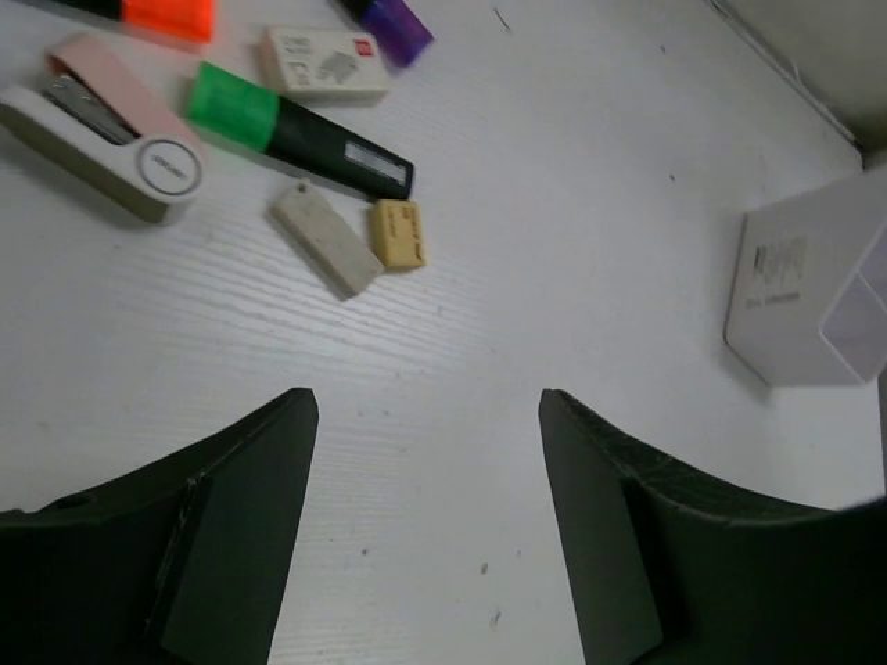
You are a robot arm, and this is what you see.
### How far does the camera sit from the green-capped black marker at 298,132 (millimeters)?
234

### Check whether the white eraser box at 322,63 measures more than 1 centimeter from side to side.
yes

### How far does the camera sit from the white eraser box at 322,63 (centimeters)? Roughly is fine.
24

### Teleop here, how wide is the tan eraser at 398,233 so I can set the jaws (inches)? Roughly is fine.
1

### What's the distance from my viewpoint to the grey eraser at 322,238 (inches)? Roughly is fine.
9

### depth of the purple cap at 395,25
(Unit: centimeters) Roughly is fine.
27

